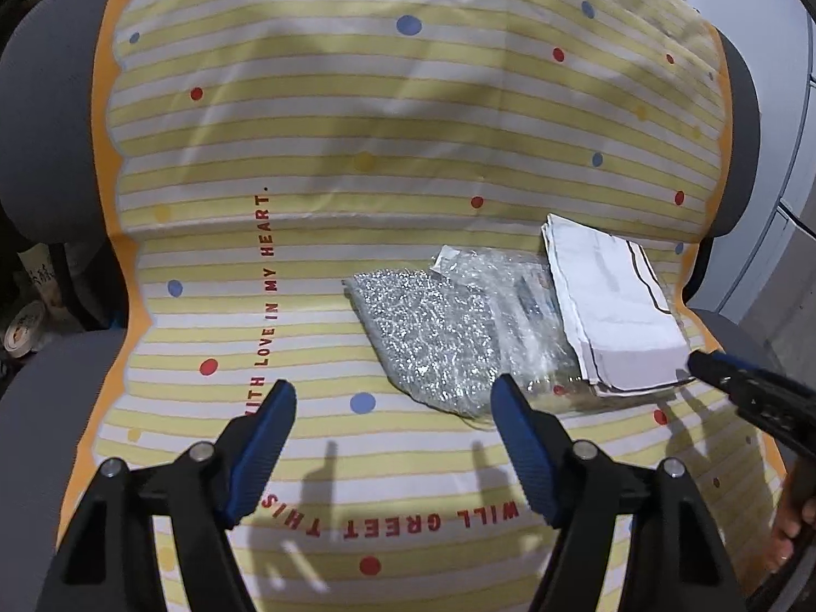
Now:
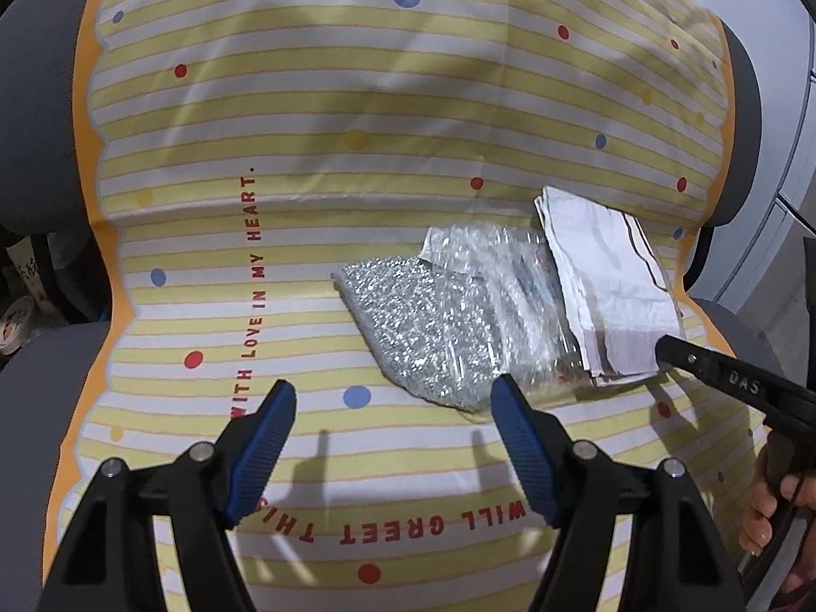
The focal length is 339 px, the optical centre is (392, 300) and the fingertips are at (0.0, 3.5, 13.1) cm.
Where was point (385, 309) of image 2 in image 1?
[392, 319]
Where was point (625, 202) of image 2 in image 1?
[623, 218]
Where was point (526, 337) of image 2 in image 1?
[524, 350]
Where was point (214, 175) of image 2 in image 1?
[230, 193]
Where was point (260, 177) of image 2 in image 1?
[274, 196]
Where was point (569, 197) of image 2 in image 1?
[572, 224]
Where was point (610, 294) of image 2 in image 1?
[609, 313]
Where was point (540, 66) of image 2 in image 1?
[536, 88]
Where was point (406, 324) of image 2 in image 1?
[411, 334]
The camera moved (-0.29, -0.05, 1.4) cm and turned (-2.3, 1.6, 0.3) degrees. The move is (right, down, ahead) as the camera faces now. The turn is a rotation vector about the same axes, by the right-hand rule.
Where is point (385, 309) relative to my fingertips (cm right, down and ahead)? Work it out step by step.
In image 1: (392, 319)
Lens distortion: small
With the camera's turn undone = (392, 319) rotated by (2.3, -1.6, -0.3) degrees = (383, 305)
Disparity in y = 305 − 309 = -4 px, too small to triangulate
Depth ≈ 20.3 cm
Right of the camera = (x − centre x) × depth / focal length = (385 − 392) × 20.3 / 339 = -0.4 cm
Down from the camera = (y − centre y) × depth / focal length = (309 − 300) × 20.3 / 339 = 0.5 cm
Offset = (right, down, depth) − fingertips = (-0.4, 0.5, 20.3) − (0.0, 3.5, 13.1) = (-0.4, -3.0, 7.2) cm
Would closing now pinch that exact spot? no
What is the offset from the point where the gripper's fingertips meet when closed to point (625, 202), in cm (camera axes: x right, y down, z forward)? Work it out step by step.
In image 1: (623, 218)
Lens distortion: too large to triangulate
Depth ≈ 22.7 cm
Right of the camera ≈ 19.6 cm
Down from the camera ≈ -8.2 cm
Offset = (right, down, depth) − fingertips = (19.6, -8.2, 22.7) − (0.0, 3.5, 13.1) = (19.6, -11.7, 9.6) cm
Would closing now pinch that exact spot? no
